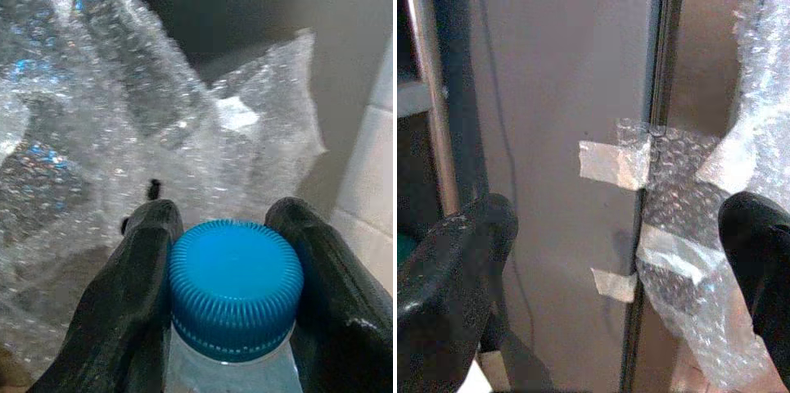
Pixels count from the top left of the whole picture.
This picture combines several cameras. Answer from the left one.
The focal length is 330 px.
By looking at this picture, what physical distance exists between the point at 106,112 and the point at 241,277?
0.576ft

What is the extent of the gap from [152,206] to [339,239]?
0.047 metres

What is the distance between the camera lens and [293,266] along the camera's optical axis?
0.071 meters

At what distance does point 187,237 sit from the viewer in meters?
0.078

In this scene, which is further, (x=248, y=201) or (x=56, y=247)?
(x=248, y=201)

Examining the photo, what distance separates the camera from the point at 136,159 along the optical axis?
22.7 centimetres

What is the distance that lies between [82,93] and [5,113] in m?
0.054

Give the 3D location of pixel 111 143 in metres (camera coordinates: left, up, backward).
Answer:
(0.057, 0.036, -0.223)

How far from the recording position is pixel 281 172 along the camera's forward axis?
1.101 feet

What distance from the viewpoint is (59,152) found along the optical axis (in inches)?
9.09

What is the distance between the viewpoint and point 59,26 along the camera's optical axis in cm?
19.4

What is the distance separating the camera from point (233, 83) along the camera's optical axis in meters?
0.303

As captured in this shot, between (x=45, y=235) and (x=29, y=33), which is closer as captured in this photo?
(x=29, y=33)

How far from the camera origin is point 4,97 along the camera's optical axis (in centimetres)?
21.2

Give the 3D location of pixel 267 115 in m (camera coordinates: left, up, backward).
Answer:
(-0.071, 0.081, -0.330)

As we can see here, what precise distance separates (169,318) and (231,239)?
2.2 centimetres

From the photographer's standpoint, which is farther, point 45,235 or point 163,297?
point 45,235
